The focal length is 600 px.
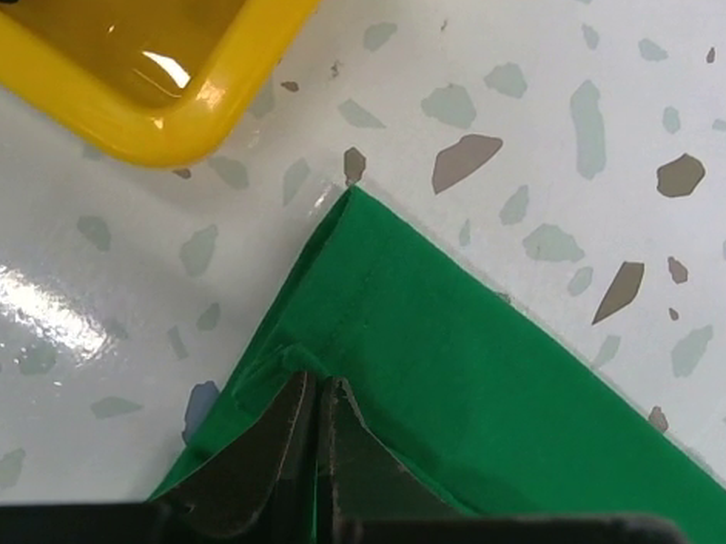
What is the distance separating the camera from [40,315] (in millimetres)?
178

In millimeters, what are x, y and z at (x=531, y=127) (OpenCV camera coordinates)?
(55, -48, 200)

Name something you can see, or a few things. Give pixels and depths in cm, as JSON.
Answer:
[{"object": "yellow tray", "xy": [198, 85], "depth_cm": 12.1}]

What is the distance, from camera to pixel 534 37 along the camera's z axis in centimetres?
19.7

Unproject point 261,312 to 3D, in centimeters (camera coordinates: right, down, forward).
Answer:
(-3.2, 1.3, 19.0)

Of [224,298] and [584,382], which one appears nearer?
[224,298]

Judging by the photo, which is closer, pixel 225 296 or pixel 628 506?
pixel 225 296

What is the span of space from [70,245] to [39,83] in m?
0.073

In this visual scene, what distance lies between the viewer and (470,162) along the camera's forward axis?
19.7cm

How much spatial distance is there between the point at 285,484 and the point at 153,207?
123 mm

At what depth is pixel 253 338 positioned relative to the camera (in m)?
0.190

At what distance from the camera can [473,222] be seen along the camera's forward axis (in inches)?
7.86

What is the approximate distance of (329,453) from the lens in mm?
94

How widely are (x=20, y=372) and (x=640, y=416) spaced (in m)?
0.210

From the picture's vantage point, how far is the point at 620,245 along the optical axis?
0.690 feet

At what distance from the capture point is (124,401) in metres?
0.185

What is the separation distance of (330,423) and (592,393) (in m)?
0.137
